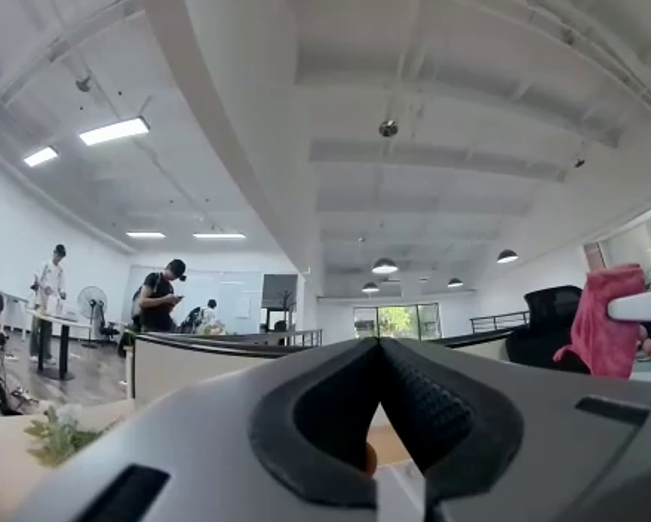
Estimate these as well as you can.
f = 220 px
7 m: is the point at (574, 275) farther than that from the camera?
no

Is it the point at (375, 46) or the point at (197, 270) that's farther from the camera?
point at (197, 270)

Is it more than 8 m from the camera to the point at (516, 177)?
no

